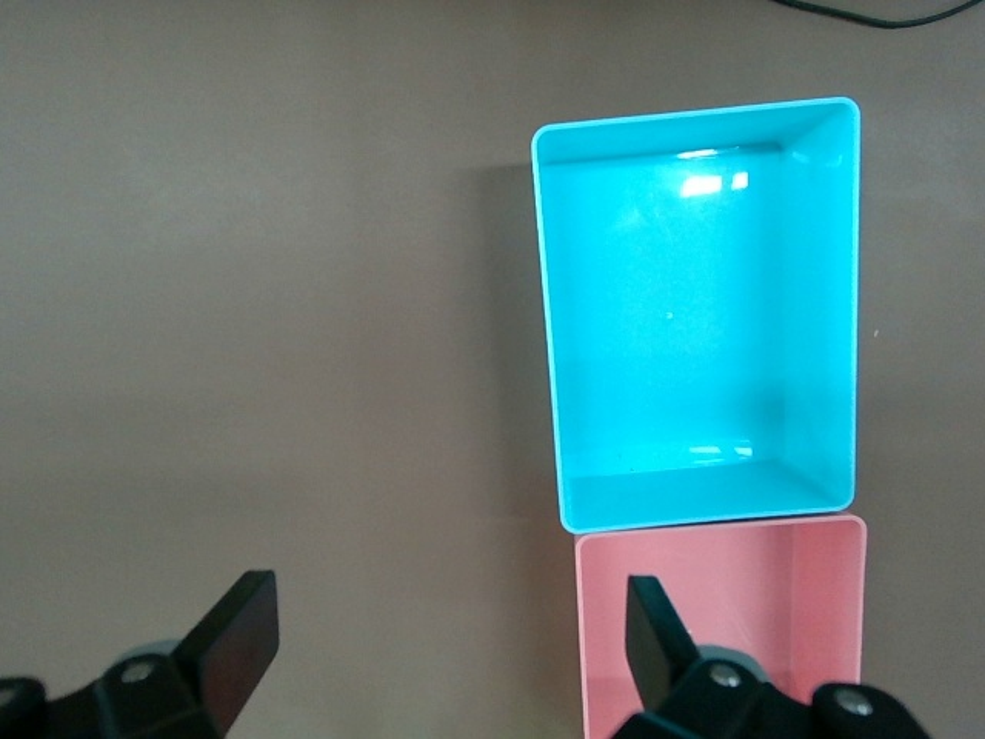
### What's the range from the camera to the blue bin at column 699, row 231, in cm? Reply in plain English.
Along the camera's viewing axis, the blue bin at column 699, row 231 is 54.7 centimeters out.

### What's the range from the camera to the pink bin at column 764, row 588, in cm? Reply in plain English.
Along the camera's viewing axis, the pink bin at column 764, row 588 is 60.2 centimeters out.

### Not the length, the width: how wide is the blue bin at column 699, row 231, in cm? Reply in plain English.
To fit around the blue bin at column 699, row 231, the fingers should spread 25.3 centimeters.

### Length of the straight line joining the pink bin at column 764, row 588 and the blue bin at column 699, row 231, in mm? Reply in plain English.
Measured point to point, the pink bin at column 764, row 588 and the blue bin at column 699, row 231 are 365 millimeters apart.

